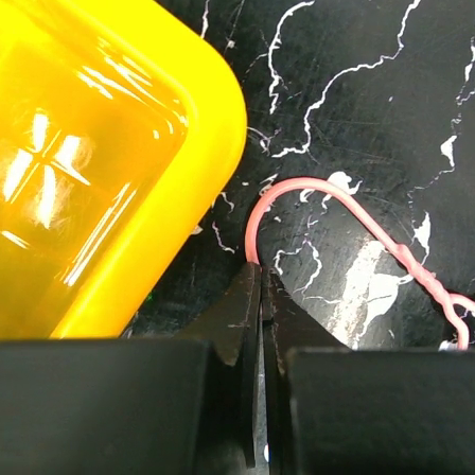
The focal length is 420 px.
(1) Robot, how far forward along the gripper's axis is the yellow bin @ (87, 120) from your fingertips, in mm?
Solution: 31
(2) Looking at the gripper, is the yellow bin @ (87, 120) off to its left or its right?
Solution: left
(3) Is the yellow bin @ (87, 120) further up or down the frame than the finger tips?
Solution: up
